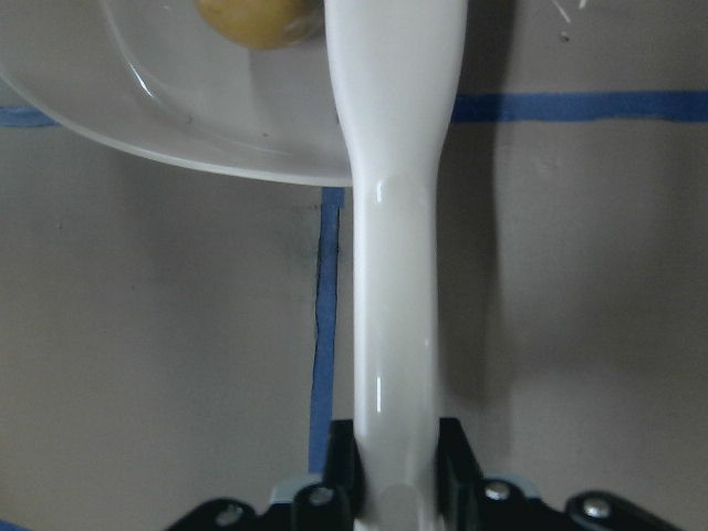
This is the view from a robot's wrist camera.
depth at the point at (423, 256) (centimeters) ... 14.6
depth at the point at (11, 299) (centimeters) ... 27.4
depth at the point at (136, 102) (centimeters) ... 22.5
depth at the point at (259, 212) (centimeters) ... 22.0
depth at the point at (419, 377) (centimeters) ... 14.3
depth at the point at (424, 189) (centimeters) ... 14.7
